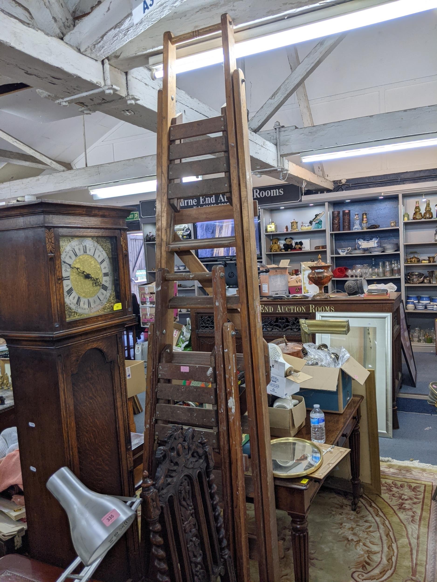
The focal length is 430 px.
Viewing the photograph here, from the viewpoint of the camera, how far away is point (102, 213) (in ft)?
5.30

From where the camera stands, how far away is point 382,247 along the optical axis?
23.6ft

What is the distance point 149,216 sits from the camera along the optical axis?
8.74 metres

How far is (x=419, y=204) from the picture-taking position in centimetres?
718

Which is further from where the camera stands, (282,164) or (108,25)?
(282,164)

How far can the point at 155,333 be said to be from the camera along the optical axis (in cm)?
180

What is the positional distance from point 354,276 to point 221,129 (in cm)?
542

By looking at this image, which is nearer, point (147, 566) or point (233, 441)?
point (147, 566)

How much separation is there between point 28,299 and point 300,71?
4.08 m

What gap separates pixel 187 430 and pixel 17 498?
128 centimetres

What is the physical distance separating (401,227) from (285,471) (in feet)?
19.7

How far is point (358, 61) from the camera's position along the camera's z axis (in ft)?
21.0

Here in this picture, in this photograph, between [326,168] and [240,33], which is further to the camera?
[326,168]

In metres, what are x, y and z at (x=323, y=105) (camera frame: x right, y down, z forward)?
(1.67, -2.96, 6.88)

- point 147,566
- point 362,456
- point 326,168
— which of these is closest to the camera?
point 147,566

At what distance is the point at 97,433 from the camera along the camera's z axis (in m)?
1.64

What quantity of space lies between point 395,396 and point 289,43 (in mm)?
3151

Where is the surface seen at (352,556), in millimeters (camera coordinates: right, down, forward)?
(729, 1443, 2348)

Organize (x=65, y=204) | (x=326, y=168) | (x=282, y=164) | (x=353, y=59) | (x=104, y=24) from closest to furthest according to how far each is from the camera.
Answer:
1. (x=65, y=204)
2. (x=104, y=24)
3. (x=282, y=164)
4. (x=353, y=59)
5. (x=326, y=168)

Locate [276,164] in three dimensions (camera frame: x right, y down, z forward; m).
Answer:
(0.70, -1.54, 5.22)

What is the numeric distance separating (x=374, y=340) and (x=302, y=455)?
7.37ft

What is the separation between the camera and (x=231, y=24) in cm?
171

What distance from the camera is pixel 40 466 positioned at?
5.02 ft
